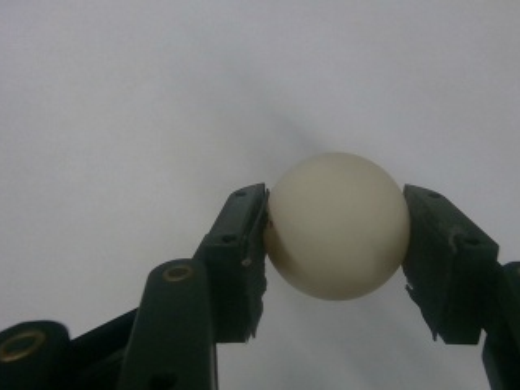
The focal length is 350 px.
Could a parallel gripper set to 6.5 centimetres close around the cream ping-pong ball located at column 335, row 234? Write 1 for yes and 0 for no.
1
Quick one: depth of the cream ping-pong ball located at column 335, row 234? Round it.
9 centimetres
